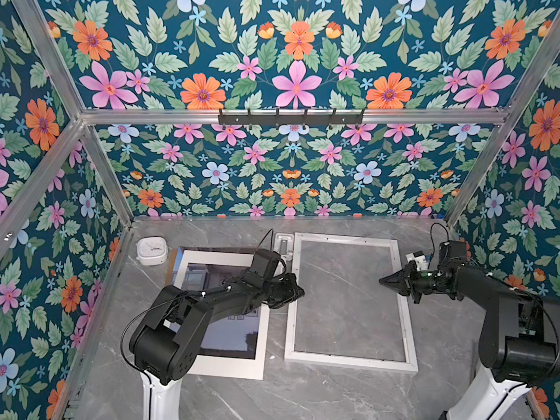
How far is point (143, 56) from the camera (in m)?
0.832
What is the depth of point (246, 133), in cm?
100.7
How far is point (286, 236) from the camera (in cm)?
113.7
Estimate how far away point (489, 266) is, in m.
1.060
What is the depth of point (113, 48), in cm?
82.0
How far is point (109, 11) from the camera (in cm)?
76.3
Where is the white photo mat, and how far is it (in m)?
(247, 369), 0.901 m
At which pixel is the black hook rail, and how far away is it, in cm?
(249, 119), 93.8 cm
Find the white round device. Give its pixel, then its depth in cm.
(152, 250), 108.9 cm
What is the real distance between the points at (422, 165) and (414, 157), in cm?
4.4
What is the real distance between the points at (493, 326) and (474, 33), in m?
0.695
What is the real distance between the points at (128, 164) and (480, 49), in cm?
102.2
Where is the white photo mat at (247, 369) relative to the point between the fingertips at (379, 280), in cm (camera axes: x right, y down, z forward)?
-36.5, 23.1, -4.7
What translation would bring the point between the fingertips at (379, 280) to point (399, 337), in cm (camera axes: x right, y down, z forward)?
4.9, 15.4, -1.5
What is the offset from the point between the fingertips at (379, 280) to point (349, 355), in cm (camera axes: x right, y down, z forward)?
-9.2, 19.9, -3.3
